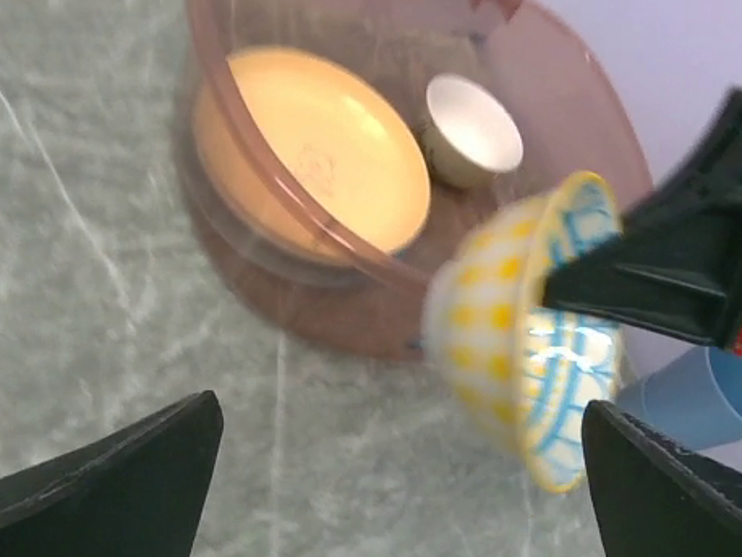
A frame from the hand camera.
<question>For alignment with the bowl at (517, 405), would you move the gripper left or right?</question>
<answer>right</answer>
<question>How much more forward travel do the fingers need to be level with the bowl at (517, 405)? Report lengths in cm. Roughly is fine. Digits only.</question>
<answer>3</answer>
